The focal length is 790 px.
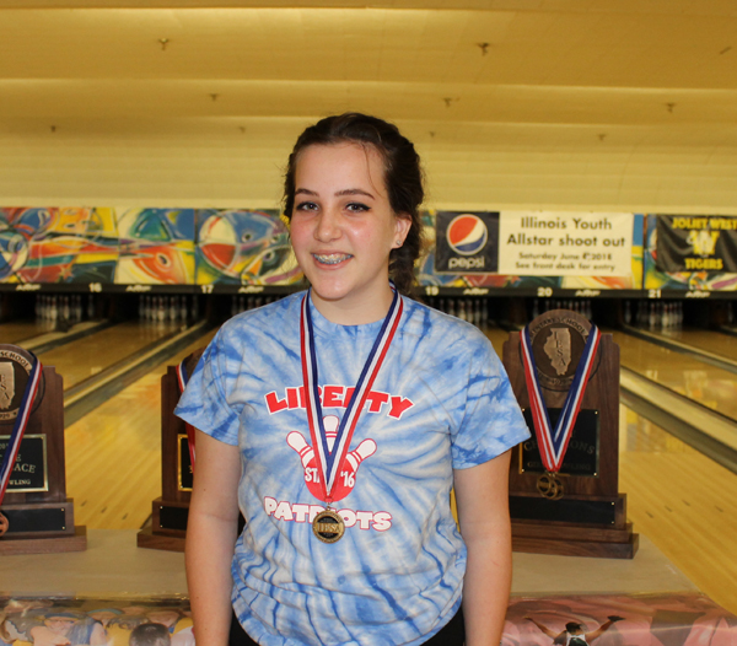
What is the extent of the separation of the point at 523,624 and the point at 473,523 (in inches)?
24.1

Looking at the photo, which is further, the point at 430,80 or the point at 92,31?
the point at 430,80

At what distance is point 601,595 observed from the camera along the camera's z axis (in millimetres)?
1690

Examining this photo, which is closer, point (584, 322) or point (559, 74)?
point (584, 322)

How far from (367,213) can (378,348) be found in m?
0.18

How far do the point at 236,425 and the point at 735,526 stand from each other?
2.33 m

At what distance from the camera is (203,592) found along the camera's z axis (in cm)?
108

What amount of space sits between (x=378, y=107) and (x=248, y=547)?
19.3 ft

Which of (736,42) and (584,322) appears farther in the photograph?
(736,42)

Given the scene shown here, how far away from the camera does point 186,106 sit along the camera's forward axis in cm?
654

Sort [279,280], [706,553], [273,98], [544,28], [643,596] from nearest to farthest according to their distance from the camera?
[643,596] < [706,553] < [544,28] < [273,98] < [279,280]

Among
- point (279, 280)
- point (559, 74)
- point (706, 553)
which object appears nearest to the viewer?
point (706, 553)

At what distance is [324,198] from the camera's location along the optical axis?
1060 mm

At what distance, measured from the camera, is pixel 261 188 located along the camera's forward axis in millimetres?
8250

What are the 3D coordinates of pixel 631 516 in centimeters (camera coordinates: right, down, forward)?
(95, 70, 287)

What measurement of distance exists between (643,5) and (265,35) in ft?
6.75

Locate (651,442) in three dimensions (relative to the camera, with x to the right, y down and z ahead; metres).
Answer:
(1.40, 0.59, 3.91)

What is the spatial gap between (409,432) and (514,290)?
688cm

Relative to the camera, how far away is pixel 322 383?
3.44 feet

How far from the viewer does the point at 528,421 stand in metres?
2.00

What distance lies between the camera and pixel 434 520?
1.06 metres

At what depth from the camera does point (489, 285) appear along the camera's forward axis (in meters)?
7.71

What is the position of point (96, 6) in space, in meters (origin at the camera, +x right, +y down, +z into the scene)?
(-1.33, -1.55, 3.87)
